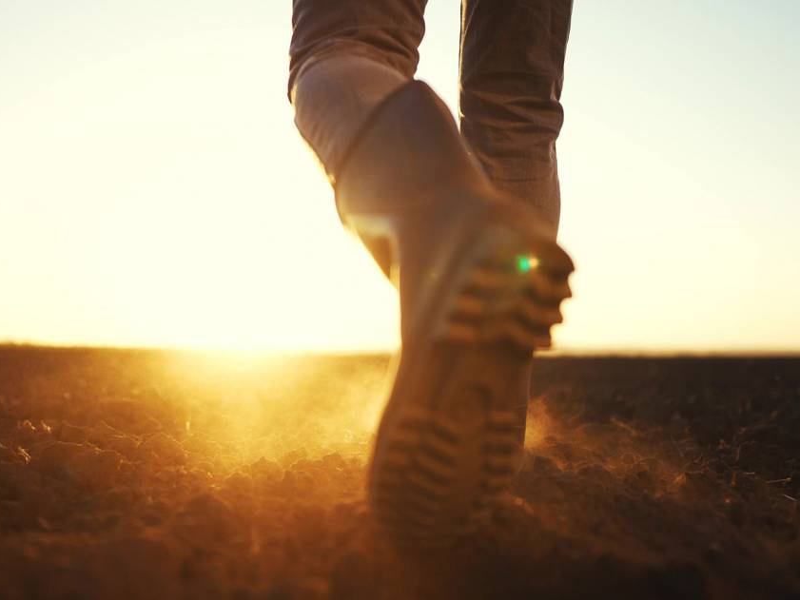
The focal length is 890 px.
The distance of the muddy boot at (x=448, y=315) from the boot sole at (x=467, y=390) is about 7 cm.
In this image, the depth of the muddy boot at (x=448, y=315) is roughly 72 cm.
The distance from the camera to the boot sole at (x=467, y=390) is 75 cm.
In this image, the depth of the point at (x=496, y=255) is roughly 71 cm.
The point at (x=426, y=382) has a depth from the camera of 74 cm.
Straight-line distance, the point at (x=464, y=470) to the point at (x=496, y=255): 19 cm.
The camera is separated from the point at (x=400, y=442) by 74 cm.
